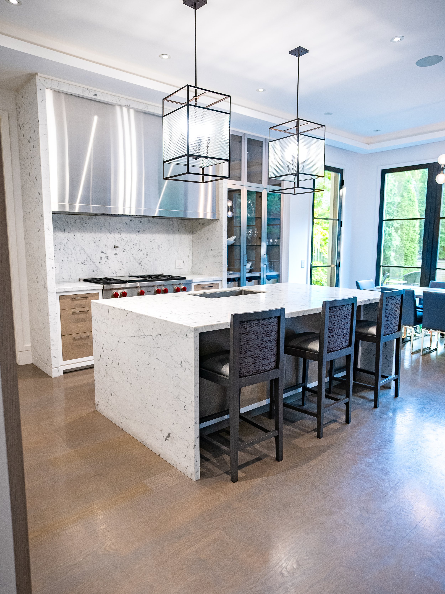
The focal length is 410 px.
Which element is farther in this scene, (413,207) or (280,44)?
(413,207)

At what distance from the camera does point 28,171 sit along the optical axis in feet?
13.3

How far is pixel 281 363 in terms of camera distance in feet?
7.93

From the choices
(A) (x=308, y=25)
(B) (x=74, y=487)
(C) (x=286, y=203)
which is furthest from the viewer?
(C) (x=286, y=203)

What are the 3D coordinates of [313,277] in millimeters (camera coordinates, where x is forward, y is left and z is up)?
(6918, -1560, 331)

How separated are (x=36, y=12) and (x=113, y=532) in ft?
11.4

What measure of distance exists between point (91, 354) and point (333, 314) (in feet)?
8.65

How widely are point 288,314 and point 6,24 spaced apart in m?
3.11

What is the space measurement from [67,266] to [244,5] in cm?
302

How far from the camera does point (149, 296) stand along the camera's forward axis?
3260 millimetres

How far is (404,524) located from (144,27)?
12.3 ft

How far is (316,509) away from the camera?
6.50ft

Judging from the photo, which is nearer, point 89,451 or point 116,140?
point 89,451

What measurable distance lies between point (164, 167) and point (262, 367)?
3392 millimetres

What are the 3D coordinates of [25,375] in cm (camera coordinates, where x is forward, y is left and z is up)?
(405, 197, -78)

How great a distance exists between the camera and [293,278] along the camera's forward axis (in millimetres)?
6430

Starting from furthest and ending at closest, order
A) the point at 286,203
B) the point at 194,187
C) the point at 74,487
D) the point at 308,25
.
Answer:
the point at 286,203 > the point at 194,187 > the point at 308,25 > the point at 74,487

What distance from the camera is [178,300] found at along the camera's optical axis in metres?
3.07

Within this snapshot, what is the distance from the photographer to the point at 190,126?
8.20 ft

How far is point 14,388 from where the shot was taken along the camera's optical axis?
702 mm

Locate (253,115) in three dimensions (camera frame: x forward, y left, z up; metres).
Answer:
(4.92, -0.38, 2.21)

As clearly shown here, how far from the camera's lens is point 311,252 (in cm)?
676

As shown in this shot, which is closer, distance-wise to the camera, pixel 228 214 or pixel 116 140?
pixel 116 140
